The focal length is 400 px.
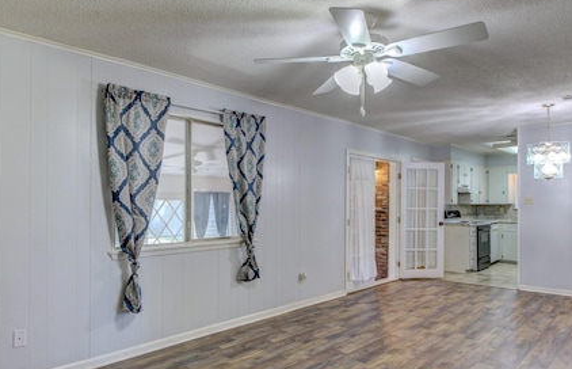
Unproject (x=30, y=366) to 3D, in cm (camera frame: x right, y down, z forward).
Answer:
(-181, 129, 273)

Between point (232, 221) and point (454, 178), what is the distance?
17.7 feet

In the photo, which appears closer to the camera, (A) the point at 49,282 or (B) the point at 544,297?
(A) the point at 49,282

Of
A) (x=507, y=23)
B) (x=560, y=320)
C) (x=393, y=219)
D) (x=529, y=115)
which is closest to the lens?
(x=507, y=23)

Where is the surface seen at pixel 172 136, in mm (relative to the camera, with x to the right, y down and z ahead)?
(-1047, -438, 3720)

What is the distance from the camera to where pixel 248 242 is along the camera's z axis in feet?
13.6

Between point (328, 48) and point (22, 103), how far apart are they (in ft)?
7.32

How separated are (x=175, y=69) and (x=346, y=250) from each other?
3365 mm

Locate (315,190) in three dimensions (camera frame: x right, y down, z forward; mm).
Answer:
(368, 86, 5184)

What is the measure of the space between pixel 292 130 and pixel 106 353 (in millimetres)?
3058

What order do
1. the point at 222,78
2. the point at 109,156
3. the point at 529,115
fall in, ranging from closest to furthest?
the point at 109,156, the point at 222,78, the point at 529,115

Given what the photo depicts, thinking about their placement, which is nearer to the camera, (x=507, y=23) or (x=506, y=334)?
(x=507, y=23)

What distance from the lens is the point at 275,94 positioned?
4.31m

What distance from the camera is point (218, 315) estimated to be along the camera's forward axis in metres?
3.96

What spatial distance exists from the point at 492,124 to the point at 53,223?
5.56 metres

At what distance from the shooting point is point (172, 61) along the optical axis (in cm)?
335

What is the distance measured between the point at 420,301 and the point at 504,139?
3.47 m

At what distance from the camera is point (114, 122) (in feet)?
10.4

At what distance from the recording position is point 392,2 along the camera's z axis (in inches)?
93.4

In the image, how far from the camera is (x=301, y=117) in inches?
198

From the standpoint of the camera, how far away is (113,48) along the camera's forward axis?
3071 mm

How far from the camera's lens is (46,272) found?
2855mm
